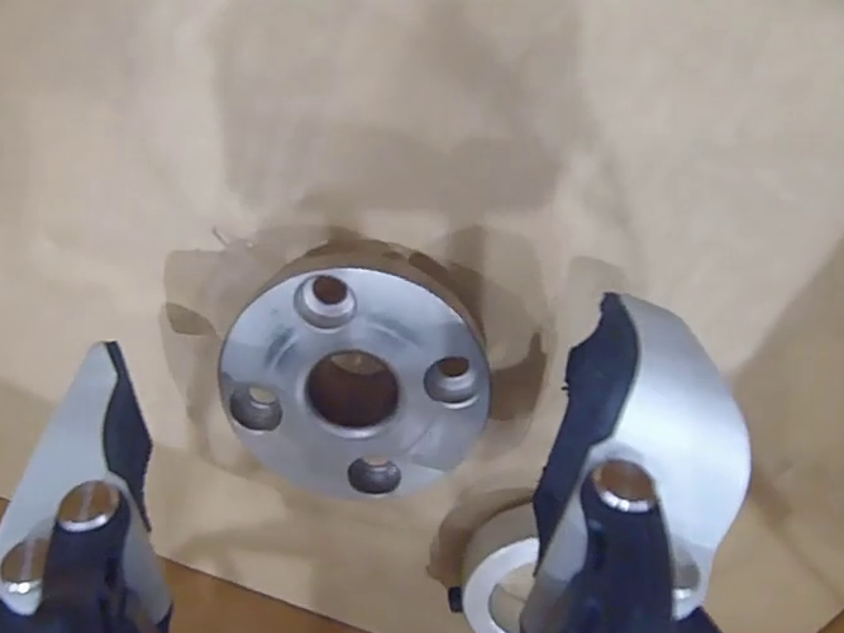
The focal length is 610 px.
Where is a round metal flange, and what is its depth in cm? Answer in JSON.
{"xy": [352, 372], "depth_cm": 12.9}
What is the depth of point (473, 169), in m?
0.121
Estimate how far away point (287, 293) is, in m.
0.114
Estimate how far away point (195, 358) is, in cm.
15.1
